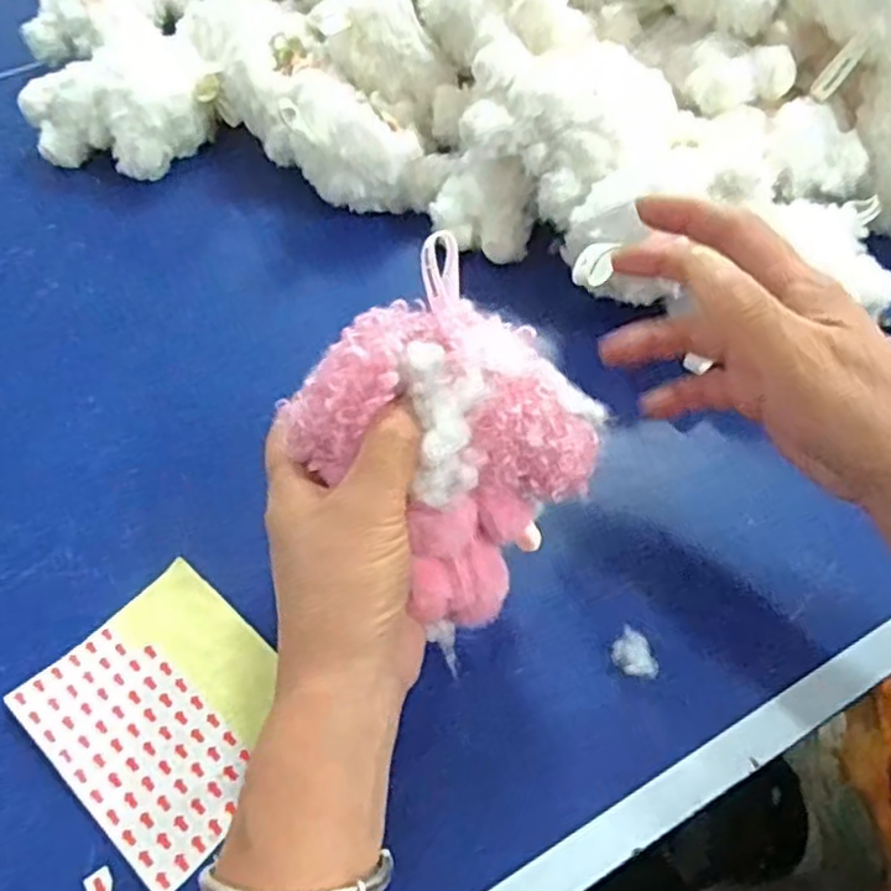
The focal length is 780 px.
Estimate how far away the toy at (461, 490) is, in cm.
32.3
